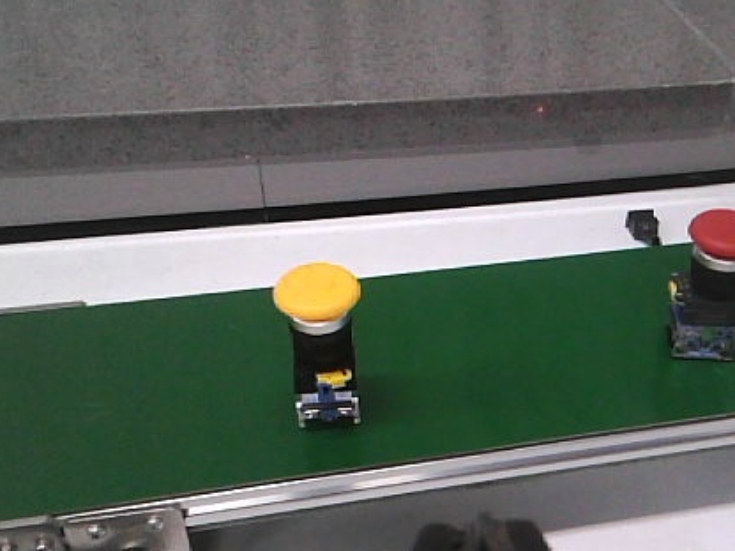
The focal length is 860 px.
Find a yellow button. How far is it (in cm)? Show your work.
Location: (317, 292)
Edge pixels: (274, 292), (359, 292)
Size in the image = 359 − 274 = 85 px
Real size ≈ 3.8 cm
Depth = focal length × real size / size in the image = 860 × 3.8 / 85 = 38.4 cm
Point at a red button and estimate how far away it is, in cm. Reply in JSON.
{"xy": [725, 233], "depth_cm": 42.5}
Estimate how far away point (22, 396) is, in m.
0.433
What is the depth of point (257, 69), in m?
0.651
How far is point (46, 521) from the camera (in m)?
0.373
